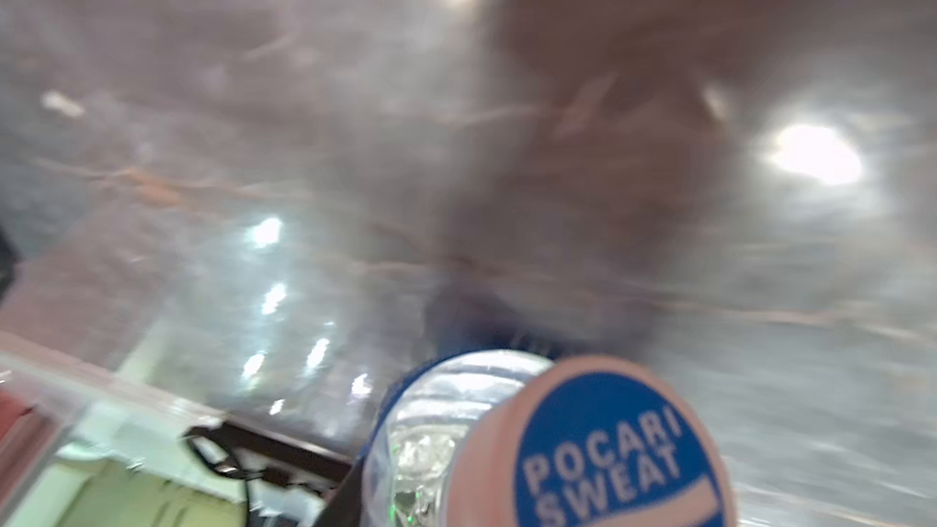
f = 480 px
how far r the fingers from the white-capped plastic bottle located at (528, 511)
0.046 metres.
